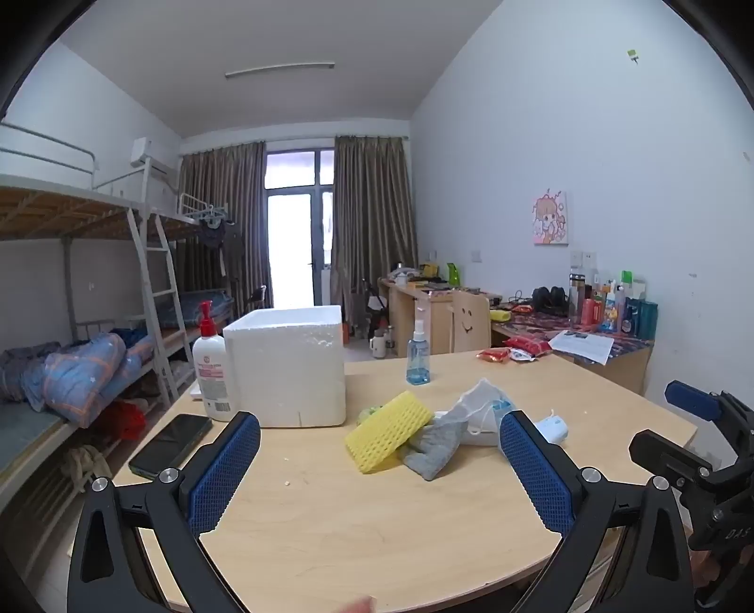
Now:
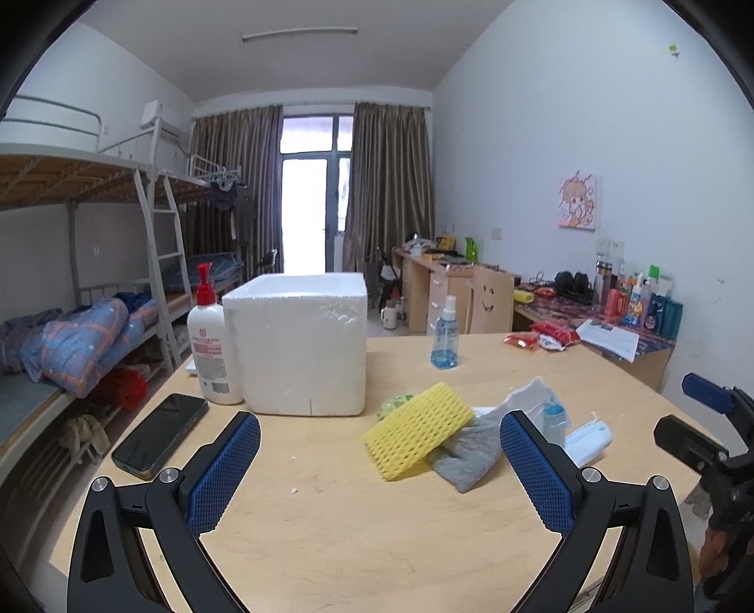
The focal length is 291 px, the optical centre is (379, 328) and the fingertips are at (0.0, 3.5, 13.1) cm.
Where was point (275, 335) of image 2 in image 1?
[268, 359]
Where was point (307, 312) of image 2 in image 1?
[292, 339]
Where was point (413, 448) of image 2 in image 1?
[383, 445]
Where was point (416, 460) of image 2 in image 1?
[387, 455]
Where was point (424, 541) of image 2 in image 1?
[394, 518]
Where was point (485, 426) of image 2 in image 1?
[442, 423]
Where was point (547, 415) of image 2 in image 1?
[496, 410]
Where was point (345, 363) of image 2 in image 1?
[326, 380]
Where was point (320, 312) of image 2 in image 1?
[303, 339]
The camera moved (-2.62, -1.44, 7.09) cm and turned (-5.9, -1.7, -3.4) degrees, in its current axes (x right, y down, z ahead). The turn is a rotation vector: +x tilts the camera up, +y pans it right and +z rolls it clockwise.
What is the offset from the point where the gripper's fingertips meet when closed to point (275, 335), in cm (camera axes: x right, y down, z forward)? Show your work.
In image 1: (268, 359)
Lens distortion: too large to triangulate
Depth by eye ≈ 31.9 cm
Right of the camera ≈ -11.9 cm
Down from the camera ≈ 0.8 cm
From the fingertips = (right, down, depth) − fingertips = (-11.9, 0.8, 31.9) − (0.0, 3.5, 13.1) = (-11.9, -2.7, 18.8) cm
Between the fingers? no
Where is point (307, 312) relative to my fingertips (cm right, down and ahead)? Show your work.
In image 1: (292, 339)
Lens distortion: small
Without the rotation = (292, 339) rotated by (5.9, 1.7, 3.4) degrees = (302, 304)
Disparity in y = 304 − 312 = -8 px, too small to triangulate
Depth by eye ≈ 31.5 cm
Right of the camera = (x − centre x) × depth / focal length = (307 − 379) × 31.5 / 291 = -7.8 cm
Down from the camera = (y − centre y) × depth / focal length = (312 − 328) × 31.5 / 291 = -1.7 cm
From the fingertips = (right, down, depth) − fingertips = (-7.8, -1.7, 31.5) − (0.0, 3.5, 13.1) = (-7.8, -5.2, 18.4) cm
Between the fingers? no
